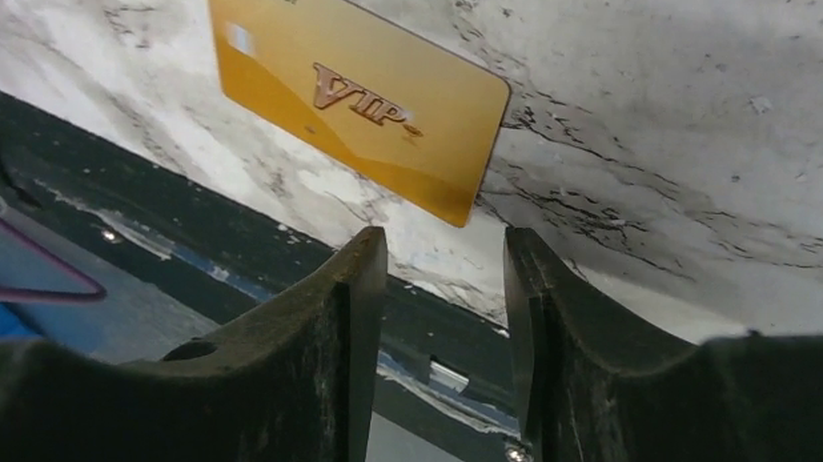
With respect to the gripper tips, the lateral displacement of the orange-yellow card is 2 cm left.
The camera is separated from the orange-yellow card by 14 cm.
